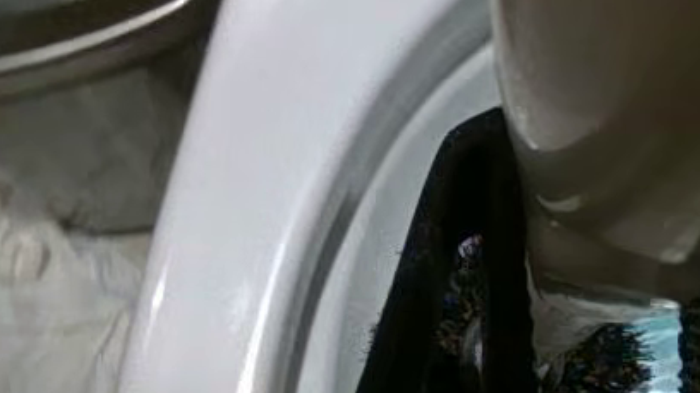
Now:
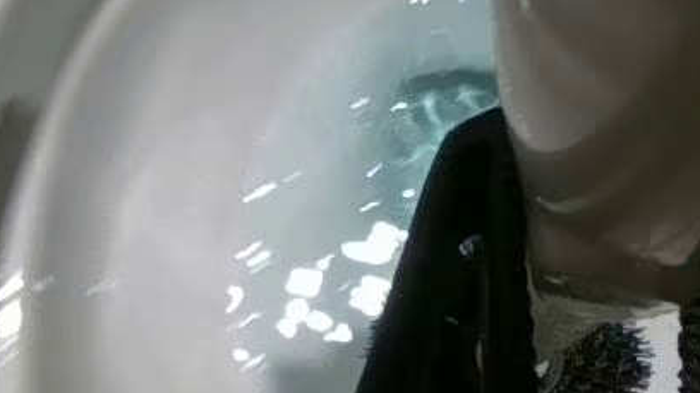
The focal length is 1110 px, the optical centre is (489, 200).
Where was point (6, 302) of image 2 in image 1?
[318, 361]
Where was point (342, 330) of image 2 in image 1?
out of view
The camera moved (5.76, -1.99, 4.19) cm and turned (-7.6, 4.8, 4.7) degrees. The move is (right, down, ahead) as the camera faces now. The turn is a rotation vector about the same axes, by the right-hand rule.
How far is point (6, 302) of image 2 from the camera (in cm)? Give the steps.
Match in image 1: (318, 361)
Lens distortion: small
Corrected for the turn = (318, 361) rotated by (7.6, -4.8, -4.7) degrees = (232, 231)
Disparity in x = 232 - 6 = 226 px
Pixels from centre = 232 - 489 = -257 px
Depth = (focal length * move right - pixels from centre * move ahead) / disparity = (1110 * 5.76 - (-257) * 4.19) / 226 = (6393.6 - (-1076.83)) / 226 = 7470.43 / 226 = 33.1 cm
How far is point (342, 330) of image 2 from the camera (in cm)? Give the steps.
Match in image 1: out of view, so can't triangulate
Estimated depth: about 42.9 cm
